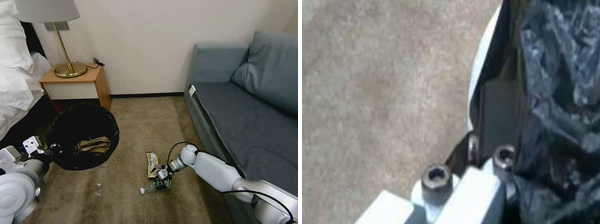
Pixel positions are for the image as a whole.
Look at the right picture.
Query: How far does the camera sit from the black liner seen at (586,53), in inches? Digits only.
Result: 3.3
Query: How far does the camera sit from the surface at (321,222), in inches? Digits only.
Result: 20.6
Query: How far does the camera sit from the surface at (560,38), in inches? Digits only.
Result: 3.4
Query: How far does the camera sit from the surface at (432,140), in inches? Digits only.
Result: 23.7
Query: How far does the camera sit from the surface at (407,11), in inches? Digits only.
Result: 26.6
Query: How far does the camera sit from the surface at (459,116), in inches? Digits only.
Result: 24.7
